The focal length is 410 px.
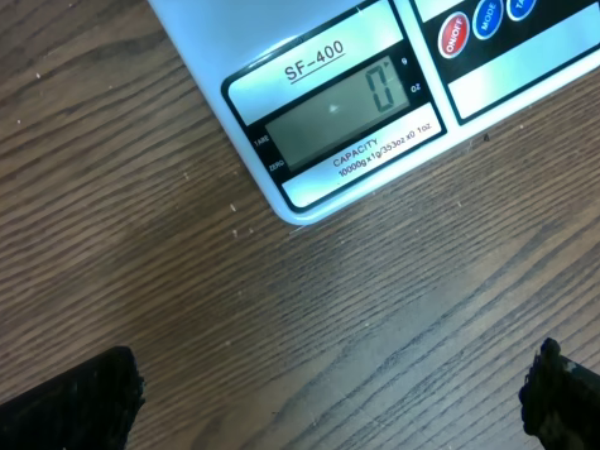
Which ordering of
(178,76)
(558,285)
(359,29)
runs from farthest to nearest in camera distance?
(558,285) > (178,76) > (359,29)

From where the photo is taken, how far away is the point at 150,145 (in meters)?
0.170

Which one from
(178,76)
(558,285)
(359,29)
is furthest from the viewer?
(558,285)

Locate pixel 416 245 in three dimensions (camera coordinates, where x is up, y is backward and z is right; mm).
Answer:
(-9, -180, 52)

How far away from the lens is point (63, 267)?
180 mm

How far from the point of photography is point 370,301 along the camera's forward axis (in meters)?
0.186

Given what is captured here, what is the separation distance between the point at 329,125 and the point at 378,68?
0.027 meters

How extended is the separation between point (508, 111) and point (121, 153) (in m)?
0.154

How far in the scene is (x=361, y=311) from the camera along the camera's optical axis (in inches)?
7.35

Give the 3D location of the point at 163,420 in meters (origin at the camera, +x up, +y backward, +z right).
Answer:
(-0.091, -0.197, -0.063)

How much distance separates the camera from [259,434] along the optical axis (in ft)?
0.653

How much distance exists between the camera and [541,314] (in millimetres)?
188

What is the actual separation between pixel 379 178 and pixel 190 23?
85 mm

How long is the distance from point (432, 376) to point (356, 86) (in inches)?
5.49

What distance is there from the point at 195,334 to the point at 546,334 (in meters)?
0.168

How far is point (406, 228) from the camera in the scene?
17.8cm

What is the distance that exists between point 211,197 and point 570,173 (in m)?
0.159

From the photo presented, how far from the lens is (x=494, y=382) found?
0.642ft

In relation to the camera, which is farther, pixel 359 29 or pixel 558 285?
pixel 558 285

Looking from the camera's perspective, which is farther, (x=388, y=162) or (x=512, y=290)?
(x=512, y=290)

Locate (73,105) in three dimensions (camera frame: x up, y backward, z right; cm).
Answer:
(4.6, -16.7, -8.7)

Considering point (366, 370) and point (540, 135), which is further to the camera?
point (366, 370)

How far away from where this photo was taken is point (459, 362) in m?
0.193
